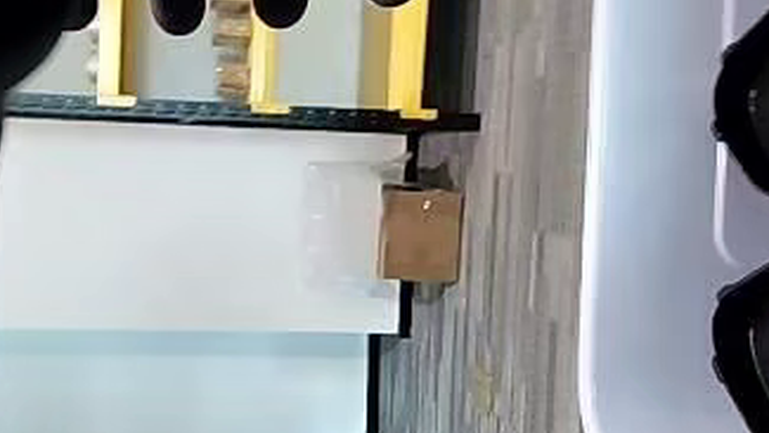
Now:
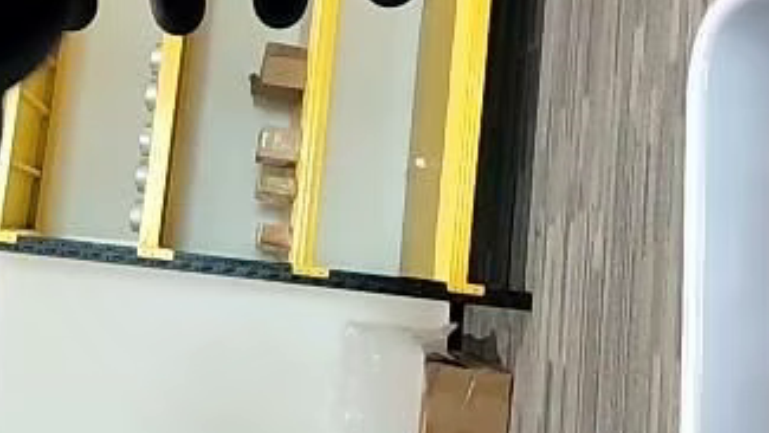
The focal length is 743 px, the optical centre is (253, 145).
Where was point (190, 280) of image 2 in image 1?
[158, 131]
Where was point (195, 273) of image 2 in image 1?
[162, 123]
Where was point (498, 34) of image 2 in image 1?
out of view
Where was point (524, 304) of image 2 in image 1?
[473, 124]
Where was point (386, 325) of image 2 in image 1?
[346, 161]
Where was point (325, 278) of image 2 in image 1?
[285, 114]
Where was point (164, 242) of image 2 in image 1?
[124, 89]
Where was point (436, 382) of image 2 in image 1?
[393, 206]
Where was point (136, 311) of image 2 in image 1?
[102, 163]
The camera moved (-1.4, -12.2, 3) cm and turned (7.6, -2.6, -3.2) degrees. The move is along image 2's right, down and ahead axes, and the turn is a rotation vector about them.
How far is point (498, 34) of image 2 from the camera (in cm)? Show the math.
In image 1: out of view, so can't triangulate
Estimated depth ~ 159.2 cm
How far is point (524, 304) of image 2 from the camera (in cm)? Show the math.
In image 1: (473, 124)
Lens distortion: small
Without the rotation = (473, 124) rotated by (-7.6, 2.6, 3.2) degrees = (510, 237)
Disparity in y = 237 - 304 = -67 px
Pixels from centre = 237 - 145 = 92 px
Depth = (focal length * move down - pixels from centre * move ahead) / disparity = (743 * (-12.2) - 92 * 3) / (-67) = (-9064.6 - 276) / (-67) = -9340.6 / (-67) = 139.4 cm
